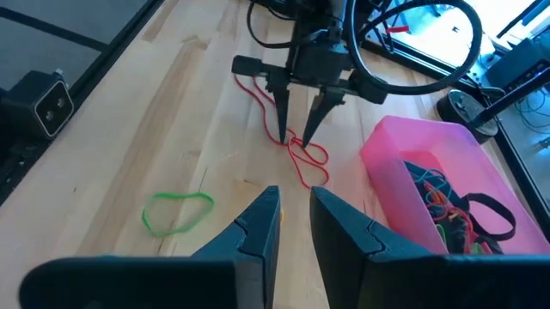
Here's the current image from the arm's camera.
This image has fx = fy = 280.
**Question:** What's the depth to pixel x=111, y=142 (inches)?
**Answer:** ~11.7 inches

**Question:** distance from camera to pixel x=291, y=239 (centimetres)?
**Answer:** ~30.9 centimetres

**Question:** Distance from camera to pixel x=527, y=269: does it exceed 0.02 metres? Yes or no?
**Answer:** Yes

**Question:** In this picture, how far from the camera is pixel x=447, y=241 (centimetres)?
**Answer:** ~34.3 centimetres

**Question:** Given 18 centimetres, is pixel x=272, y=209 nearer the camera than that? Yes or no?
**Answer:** Yes

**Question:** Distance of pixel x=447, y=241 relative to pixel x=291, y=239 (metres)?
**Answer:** ~0.198 metres

